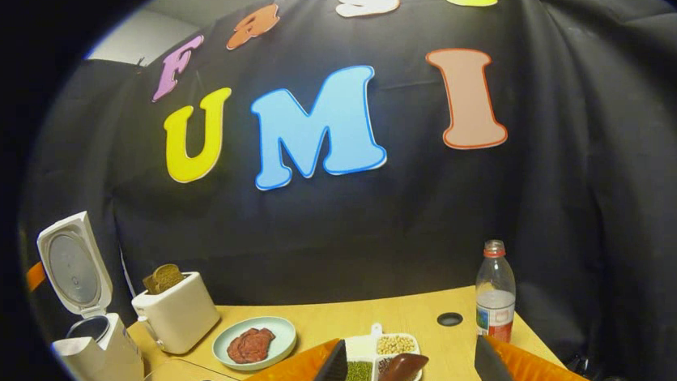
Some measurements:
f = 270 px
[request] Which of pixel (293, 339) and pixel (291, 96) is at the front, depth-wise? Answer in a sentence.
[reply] Pixel (293, 339) and pixel (291, 96) differ in depth, and the closer of them is pixel (293, 339).
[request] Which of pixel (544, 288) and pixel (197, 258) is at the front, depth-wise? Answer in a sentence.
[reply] Pixel (544, 288) and pixel (197, 258) differ in depth, and the closer of them is pixel (544, 288).
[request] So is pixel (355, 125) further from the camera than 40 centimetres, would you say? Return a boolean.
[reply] True
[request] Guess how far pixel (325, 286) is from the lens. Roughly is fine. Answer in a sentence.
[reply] The depth at pixel (325, 286) is 64 centimetres.
